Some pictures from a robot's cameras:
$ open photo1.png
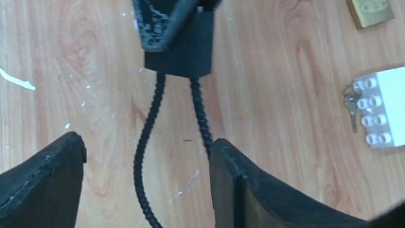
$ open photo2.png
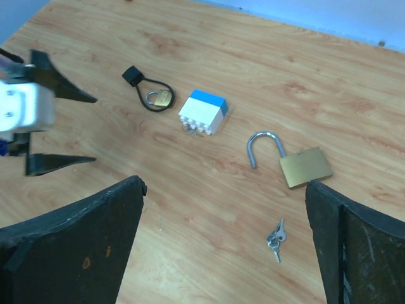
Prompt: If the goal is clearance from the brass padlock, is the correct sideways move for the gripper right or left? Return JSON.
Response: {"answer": "left"}

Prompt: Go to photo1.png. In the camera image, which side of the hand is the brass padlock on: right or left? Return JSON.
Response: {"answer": "right"}

